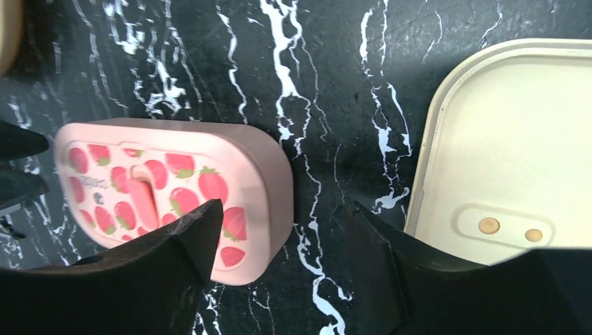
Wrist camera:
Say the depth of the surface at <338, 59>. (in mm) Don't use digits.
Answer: one hundred seventy-seven millimetres
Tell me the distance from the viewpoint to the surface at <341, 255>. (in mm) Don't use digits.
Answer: two hundred sixteen millimetres
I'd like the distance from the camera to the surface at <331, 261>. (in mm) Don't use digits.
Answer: two hundred twenty-one millimetres
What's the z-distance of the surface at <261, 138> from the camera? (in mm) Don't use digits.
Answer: one hundred ninety-two millimetres
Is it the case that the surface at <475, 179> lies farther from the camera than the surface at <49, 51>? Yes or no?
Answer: no
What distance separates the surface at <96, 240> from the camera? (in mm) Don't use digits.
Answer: two hundred forty-five millimetres
